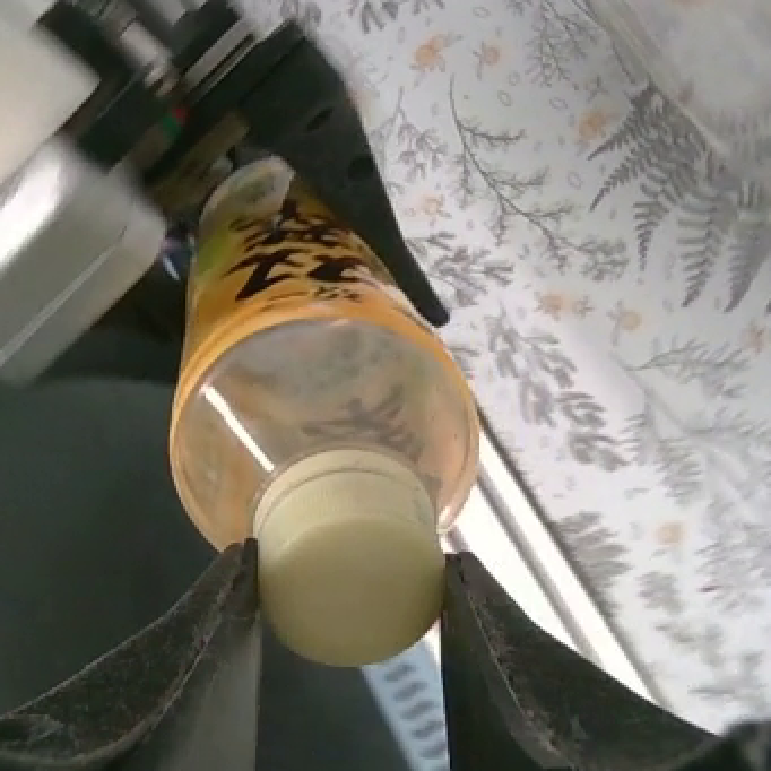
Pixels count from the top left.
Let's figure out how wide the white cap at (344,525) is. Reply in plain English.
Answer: Around 27mm across.
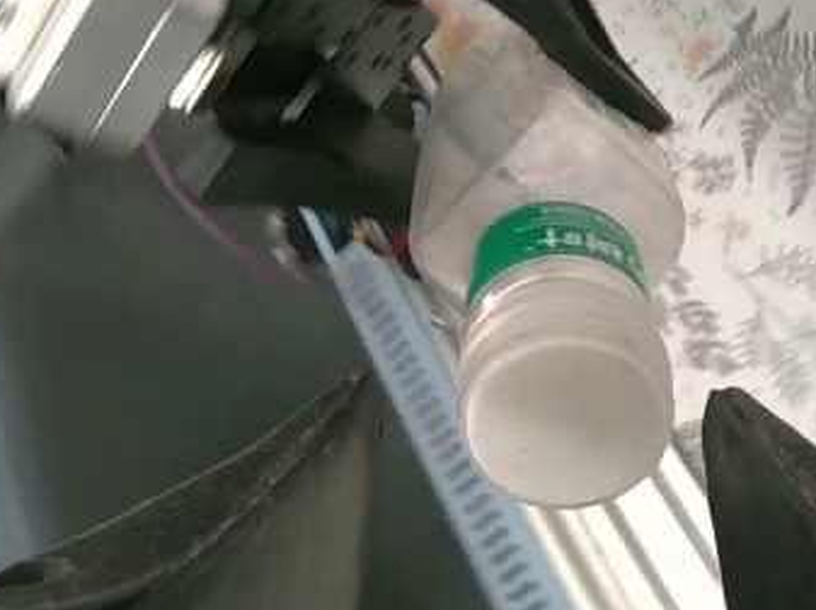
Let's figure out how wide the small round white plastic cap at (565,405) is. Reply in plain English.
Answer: Around 38mm across.
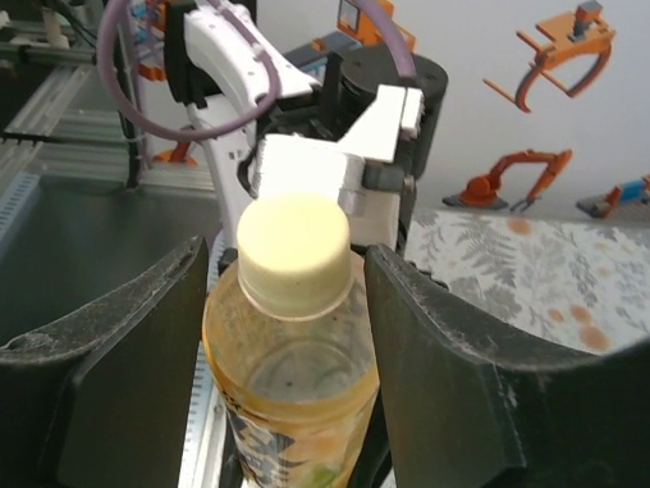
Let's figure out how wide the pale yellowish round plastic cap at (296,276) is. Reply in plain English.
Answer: Around 28mm across.
